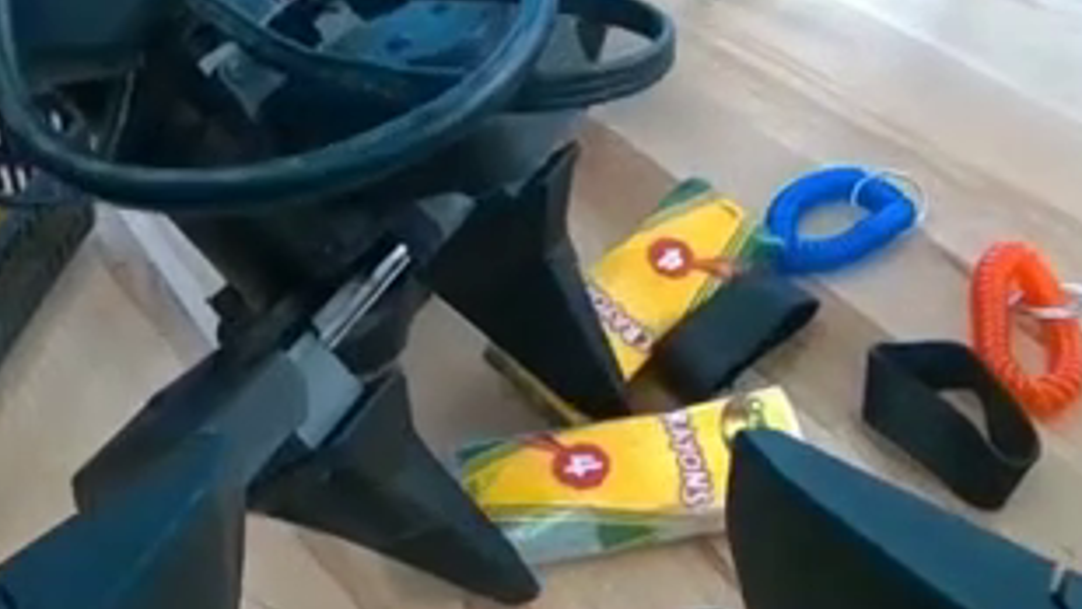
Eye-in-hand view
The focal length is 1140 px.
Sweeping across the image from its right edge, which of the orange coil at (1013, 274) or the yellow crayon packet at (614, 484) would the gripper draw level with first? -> The orange coil
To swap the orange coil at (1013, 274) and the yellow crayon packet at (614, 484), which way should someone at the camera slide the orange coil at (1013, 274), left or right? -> Left
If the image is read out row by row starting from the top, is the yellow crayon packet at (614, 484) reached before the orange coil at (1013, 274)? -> No
